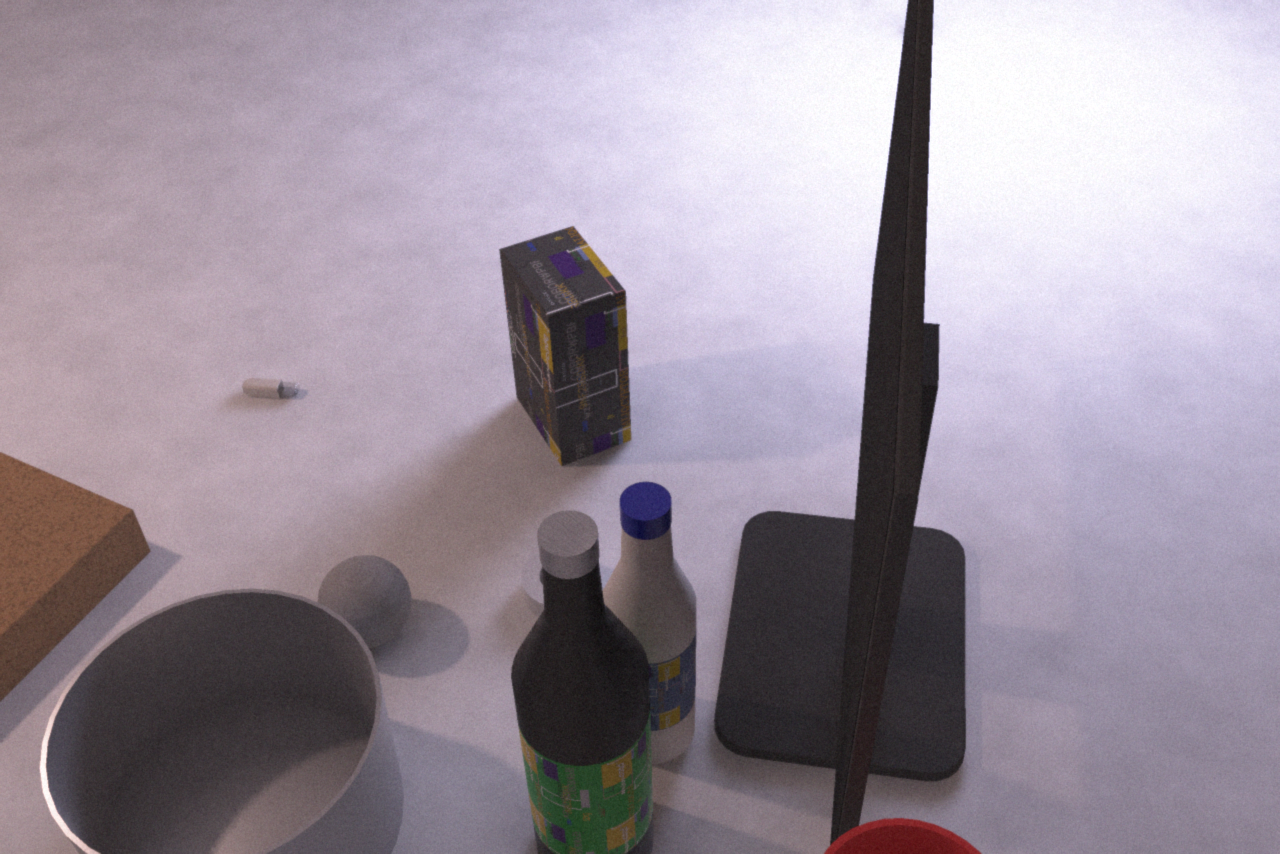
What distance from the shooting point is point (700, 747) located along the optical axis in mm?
921

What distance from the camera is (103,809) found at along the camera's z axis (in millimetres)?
874

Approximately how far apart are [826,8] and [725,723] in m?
1.041

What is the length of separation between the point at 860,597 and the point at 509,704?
0.361m

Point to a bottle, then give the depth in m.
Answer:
(583, 706), 0.711 m

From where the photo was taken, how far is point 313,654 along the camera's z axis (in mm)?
913

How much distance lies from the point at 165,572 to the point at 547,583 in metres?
0.486

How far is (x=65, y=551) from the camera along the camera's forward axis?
992mm

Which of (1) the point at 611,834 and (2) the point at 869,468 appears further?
(1) the point at 611,834

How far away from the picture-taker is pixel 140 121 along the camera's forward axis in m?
1.507

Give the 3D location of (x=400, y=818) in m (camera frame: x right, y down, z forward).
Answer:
(-0.156, 0.255, 0.881)

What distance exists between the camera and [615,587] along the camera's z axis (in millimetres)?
814

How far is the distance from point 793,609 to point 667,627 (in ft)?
0.659

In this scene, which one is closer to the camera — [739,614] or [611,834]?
[611,834]

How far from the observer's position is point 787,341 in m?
1.218

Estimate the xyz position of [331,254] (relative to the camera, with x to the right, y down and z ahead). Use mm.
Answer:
(-303, -169, 1325)

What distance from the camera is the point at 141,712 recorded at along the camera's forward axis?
0.899m

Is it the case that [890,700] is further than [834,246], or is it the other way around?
[834,246]
